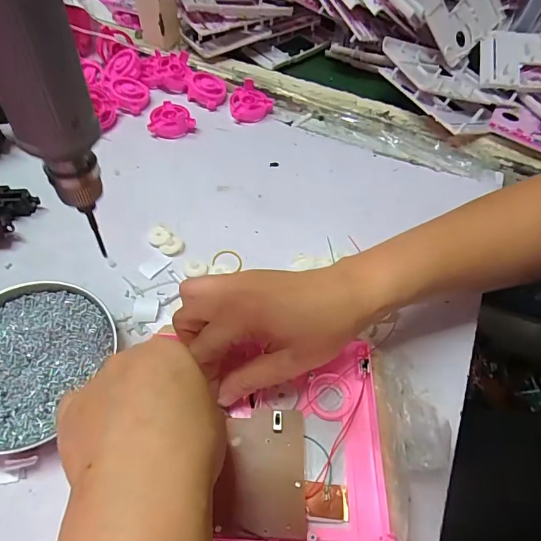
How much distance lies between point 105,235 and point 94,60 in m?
0.29

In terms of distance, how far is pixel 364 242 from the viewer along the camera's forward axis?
16.25 inches

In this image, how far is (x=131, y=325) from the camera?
1.135ft

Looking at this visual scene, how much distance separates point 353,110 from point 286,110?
8.4 cm

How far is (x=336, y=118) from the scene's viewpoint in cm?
51.7

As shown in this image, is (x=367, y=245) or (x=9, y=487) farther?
(x=367, y=245)

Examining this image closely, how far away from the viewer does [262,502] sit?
24.2cm

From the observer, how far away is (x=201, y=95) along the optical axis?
1.700 ft

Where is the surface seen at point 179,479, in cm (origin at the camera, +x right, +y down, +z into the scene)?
(-3.4, 7.9, 14.8)

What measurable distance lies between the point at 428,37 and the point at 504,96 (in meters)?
0.13

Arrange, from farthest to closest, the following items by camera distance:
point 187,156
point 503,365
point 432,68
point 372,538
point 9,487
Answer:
point 503,365
point 432,68
point 187,156
point 9,487
point 372,538

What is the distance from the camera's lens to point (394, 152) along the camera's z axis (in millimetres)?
492

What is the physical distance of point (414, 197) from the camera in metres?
0.46

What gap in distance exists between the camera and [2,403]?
288mm

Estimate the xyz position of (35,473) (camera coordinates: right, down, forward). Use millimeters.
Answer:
(-168, 145, 277)

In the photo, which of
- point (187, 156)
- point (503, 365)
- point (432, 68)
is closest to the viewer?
point (187, 156)

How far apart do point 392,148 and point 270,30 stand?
256 millimetres

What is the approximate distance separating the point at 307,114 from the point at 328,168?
96 millimetres

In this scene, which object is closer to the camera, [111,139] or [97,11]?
[111,139]

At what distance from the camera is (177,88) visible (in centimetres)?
53.3

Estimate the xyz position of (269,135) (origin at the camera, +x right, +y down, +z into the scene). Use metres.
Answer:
(-0.001, -0.167, 0.506)

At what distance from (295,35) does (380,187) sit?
1.015 feet
